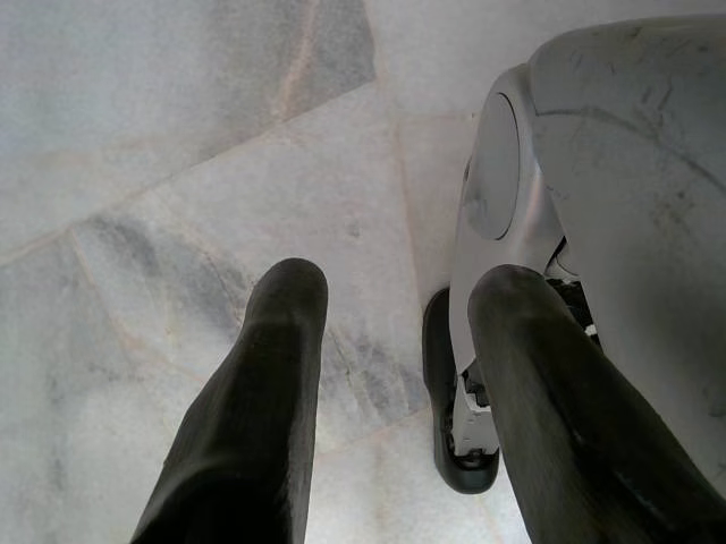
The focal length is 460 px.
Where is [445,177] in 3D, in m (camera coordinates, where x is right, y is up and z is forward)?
(0.087, 0.101, 0.491)

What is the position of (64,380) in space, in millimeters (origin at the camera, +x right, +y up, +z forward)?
(-327, -118, 506)

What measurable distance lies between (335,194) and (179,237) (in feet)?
0.572

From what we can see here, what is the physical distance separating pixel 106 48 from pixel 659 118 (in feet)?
1.820

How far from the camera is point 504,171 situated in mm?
212

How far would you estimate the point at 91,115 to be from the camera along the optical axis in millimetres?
494

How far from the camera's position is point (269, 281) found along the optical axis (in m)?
0.096

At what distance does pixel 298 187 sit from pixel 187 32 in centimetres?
20.4

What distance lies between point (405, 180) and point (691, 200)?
402 millimetres

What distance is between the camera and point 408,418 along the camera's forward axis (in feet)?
1.660

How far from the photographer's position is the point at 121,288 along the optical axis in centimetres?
50.3

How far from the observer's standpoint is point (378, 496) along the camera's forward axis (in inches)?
20.01

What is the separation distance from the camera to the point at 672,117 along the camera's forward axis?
106 mm

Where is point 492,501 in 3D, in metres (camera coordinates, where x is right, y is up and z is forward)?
(0.142, -0.251, 0.505)

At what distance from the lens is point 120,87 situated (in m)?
0.493

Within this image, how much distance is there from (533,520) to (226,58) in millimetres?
527

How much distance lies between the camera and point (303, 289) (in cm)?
9.4

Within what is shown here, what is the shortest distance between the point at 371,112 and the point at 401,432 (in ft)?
1.138

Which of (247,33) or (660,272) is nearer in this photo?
(660,272)

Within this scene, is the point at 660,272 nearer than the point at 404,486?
Yes
